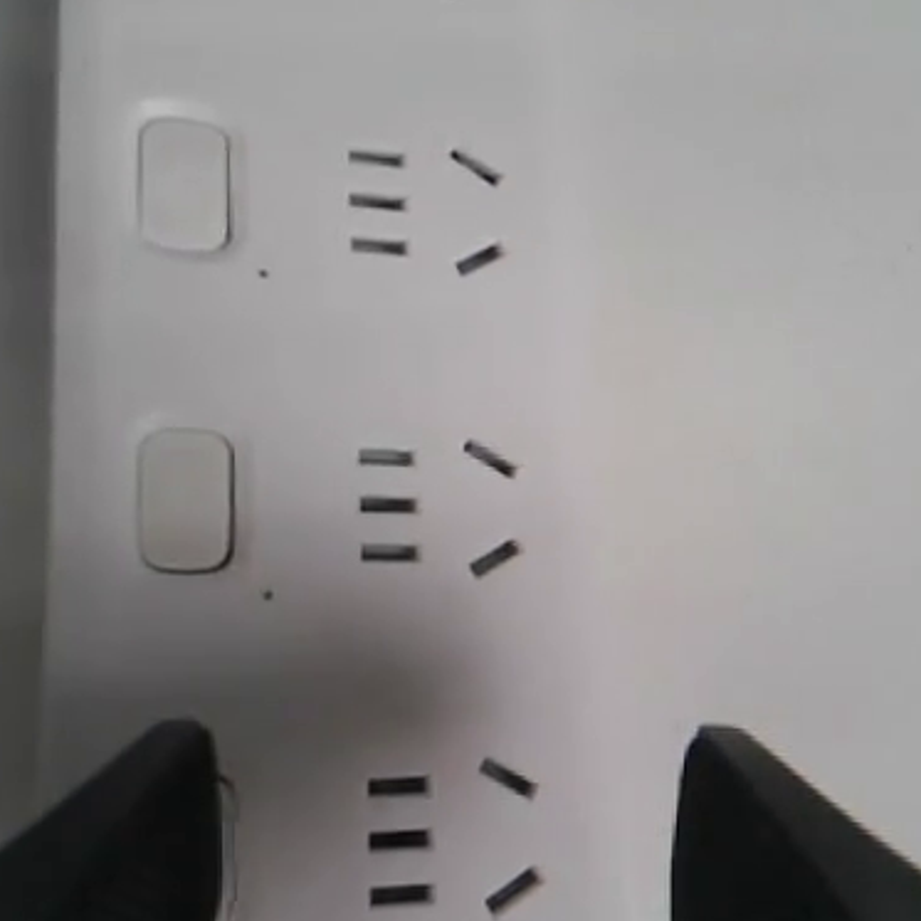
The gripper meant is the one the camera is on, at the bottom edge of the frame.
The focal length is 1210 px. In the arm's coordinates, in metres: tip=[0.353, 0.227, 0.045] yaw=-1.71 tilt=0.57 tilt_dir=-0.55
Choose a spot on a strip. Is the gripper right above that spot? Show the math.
Strip: pixel (527, 880)
Going straight down, the gripper lands at: (378, 844)
Gap right in the image ≈ 0.020 m
Gap up in the image ≈ -0.004 m
Image right, in the arm's axes = (cos(yaw), sin(yaw)) = (cos(-1.71), sin(-1.71)) = (-0.139, -0.990)
Image up, in the arm's axes = (-sin(yaw), cos(yaw)) = (0.990, -0.139)
Move = gap right · image right + gap up · image up = 0.020 · (-0.139, -0.990) + (-0.004) · (0.990, -0.139) = (-0.007, -0.019) m
New position = tip + move = (0.353, 0.227) + (-0.007, -0.019) = (0.346, 0.208) m
Length of the move = √((-0.007)² + (-0.019)²) = 0.02025 m
Lined up (within 0.02 m)? 0.02025 ≥ 0.02, so no
